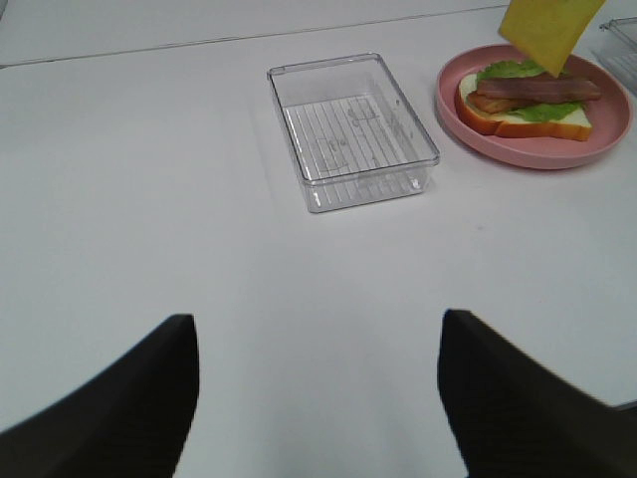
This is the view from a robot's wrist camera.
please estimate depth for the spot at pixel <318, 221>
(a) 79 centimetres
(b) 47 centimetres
b
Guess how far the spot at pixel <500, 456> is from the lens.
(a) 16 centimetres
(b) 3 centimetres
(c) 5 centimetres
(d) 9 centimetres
d
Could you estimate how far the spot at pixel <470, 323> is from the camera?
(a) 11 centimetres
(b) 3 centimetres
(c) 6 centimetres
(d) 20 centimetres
a
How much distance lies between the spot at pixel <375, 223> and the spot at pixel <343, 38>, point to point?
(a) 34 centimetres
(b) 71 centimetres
a
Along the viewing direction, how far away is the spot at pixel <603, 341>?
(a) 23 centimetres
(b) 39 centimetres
b
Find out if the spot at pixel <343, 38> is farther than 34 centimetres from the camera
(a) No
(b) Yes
b
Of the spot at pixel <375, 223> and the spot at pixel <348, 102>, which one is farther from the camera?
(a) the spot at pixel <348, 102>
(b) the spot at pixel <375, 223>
a
